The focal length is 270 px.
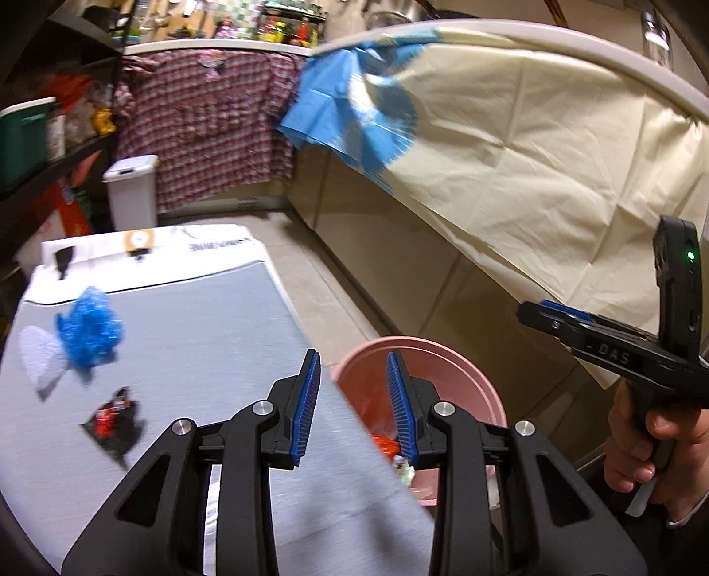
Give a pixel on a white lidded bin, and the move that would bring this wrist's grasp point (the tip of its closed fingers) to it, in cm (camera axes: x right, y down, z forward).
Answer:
(131,191), offset (-75.9, -36.6, 51.8)

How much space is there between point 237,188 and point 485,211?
3.652 ft

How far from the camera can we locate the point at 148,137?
0.710 meters

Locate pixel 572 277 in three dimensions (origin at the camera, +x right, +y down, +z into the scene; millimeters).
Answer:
(274, -15, 263)

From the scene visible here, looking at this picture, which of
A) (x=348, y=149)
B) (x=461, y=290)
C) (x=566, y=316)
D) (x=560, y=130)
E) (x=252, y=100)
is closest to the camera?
(x=566, y=316)

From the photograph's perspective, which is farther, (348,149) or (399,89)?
(348,149)

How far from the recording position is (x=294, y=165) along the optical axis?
1.081 metres

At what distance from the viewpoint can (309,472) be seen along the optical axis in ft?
0.607

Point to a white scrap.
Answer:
(40, 359)

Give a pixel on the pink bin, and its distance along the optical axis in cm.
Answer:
(443, 355), 39.8 cm

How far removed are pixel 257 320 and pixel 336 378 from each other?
11.6 centimetres

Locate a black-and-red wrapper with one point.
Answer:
(115, 421)

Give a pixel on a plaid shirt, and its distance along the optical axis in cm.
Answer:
[208, 120], 81.7 cm

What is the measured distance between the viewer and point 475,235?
38.0 centimetres

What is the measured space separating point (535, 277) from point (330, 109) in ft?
2.394

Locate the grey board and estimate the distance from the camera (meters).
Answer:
(200,332), 0.271 meters

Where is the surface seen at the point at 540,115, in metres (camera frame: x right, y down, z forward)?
(0.268, -0.251, 0.265)

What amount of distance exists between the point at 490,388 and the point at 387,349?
0.553 feet

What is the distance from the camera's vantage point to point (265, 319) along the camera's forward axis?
1.003ft

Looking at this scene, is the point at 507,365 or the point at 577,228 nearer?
the point at 577,228

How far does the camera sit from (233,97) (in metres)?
0.807

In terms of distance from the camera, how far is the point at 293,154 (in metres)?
1.054

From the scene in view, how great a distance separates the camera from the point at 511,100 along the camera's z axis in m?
0.290
